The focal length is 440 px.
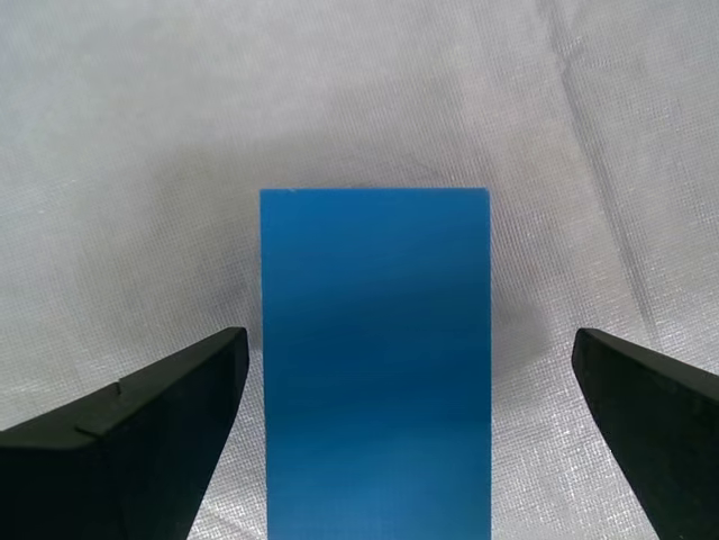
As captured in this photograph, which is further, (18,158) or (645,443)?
(18,158)

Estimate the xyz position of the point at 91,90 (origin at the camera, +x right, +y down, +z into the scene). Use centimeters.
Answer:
(-7.0, -4.7, 11.0)

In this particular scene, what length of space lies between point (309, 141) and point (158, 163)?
39mm

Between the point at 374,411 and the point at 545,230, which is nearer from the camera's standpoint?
the point at 374,411

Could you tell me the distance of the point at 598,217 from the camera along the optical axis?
116mm

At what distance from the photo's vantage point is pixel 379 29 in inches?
4.42

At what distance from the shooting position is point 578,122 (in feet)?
0.378

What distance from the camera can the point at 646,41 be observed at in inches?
4.54

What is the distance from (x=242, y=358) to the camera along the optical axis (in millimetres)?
103

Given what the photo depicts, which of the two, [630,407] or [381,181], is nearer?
[630,407]

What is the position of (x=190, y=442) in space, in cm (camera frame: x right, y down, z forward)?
(-3.2, 3.0, 7.9)

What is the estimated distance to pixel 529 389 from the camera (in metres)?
0.117

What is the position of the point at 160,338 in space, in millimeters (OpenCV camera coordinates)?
(-54, 16, 113)

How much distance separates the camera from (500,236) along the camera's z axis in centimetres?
11.6

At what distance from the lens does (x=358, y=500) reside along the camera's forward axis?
0.249 feet

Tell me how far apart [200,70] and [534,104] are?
8.7 centimetres

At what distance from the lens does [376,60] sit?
4.44 inches

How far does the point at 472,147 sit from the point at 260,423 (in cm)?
9.1

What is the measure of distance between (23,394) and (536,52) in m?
0.160

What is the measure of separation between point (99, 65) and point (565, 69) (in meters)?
0.120

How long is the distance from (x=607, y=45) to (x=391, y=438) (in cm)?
11.3
